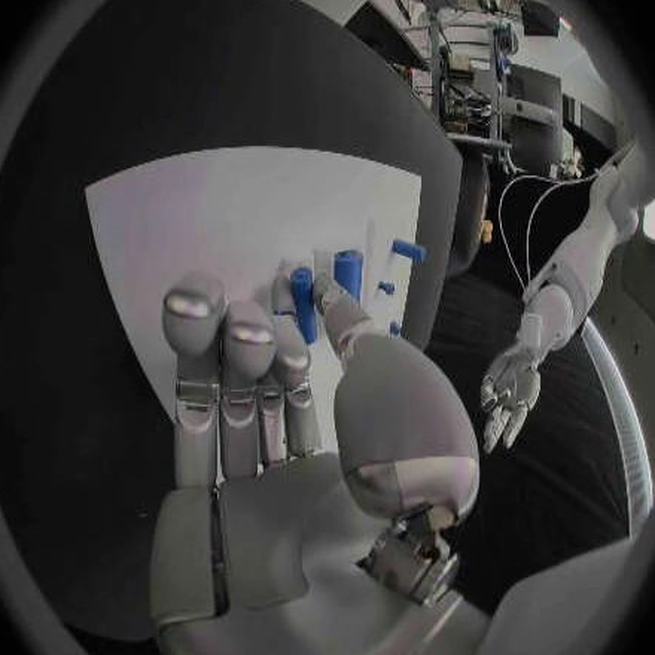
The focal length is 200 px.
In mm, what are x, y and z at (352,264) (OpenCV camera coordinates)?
(20, -41, 156)

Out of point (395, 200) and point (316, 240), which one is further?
point (395, 200)

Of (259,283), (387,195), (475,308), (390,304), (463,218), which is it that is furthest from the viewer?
(475,308)

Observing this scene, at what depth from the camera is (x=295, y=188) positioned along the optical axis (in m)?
0.131

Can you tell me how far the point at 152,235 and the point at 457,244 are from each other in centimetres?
152.7

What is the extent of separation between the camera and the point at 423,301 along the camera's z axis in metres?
0.501

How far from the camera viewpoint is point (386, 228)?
0.235m

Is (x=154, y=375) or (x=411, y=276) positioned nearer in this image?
(x=154, y=375)

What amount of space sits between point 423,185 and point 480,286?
2636 mm

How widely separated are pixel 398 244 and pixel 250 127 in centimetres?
20.4

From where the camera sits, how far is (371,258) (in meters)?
0.227

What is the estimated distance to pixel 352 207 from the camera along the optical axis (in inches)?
7.07

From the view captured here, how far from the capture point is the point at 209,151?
8.3cm

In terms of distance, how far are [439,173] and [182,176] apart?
0.465 metres

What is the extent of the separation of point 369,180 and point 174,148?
178 millimetres

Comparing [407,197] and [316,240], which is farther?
[407,197]

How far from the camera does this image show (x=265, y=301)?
0.143m

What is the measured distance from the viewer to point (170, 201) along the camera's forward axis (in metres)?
0.077

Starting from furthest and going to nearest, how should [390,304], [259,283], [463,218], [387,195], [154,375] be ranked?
1. [463,218]
2. [390,304]
3. [387,195]
4. [259,283]
5. [154,375]

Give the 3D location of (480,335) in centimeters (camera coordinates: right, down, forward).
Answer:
(127.0, 4.3, 138.9)

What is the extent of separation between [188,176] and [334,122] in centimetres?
12.3

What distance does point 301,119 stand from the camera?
11.7cm

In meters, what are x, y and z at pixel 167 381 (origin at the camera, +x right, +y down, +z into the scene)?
(-0.103, 0.027, 0.102)
